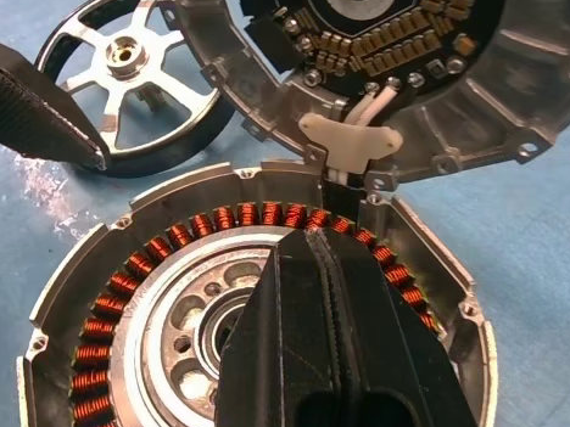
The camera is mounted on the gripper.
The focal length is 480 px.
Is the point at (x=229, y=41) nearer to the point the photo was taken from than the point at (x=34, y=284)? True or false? true
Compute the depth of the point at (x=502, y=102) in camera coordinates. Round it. The point at (x=502, y=102) lies at roughly 4 in from the camera.
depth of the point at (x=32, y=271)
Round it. The distance between the camera and the point at (x=32, y=271) comes out to 6 in.
